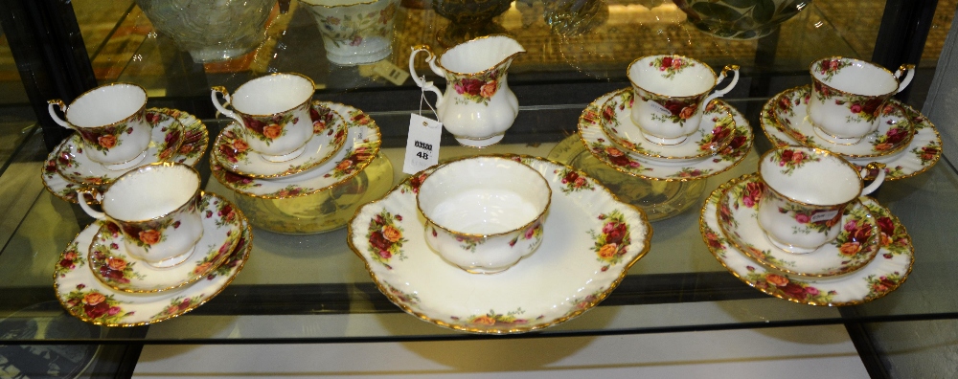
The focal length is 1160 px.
width (the paper price tag at column 421, row 144) (cm) = 3.0
the cream jug breadth (cm) = 9.6
max dimension of the paper price tag at column 421, row 144 (cm) = 5.1
the stacked saucer at column 816, row 270 len (cm) = 16.8
